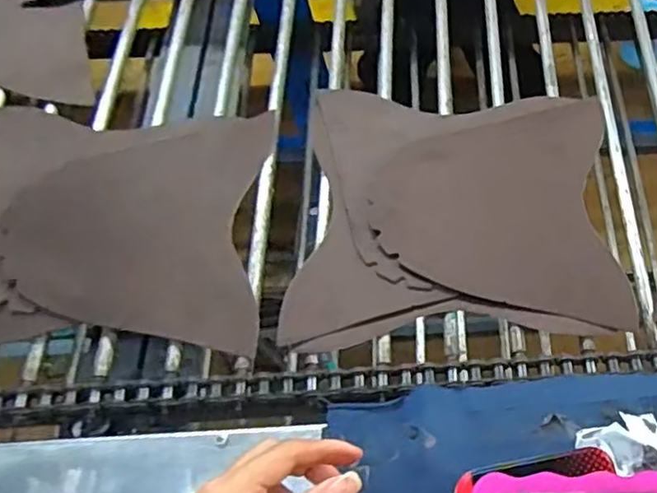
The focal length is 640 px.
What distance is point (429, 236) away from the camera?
1.903 ft

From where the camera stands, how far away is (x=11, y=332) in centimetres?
61.4

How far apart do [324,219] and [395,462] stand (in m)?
0.26

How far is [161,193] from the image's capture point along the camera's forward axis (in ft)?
2.17

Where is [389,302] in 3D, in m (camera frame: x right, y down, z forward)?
(0.056, 0.050, 0.552)

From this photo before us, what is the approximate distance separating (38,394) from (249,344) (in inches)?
6.64

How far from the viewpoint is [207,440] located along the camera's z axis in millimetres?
504

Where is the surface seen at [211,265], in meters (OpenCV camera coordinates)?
(-0.093, 0.022, 0.616)

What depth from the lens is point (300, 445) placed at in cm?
34.5

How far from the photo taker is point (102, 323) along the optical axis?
60.5 centimetres

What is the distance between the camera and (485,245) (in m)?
0.57

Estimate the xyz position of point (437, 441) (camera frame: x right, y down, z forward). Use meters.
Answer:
(0.079, 0.142, 0.445)

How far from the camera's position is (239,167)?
0.67 meters

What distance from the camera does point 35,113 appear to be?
0.77 meters

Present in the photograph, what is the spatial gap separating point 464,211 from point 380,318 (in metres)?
0.13
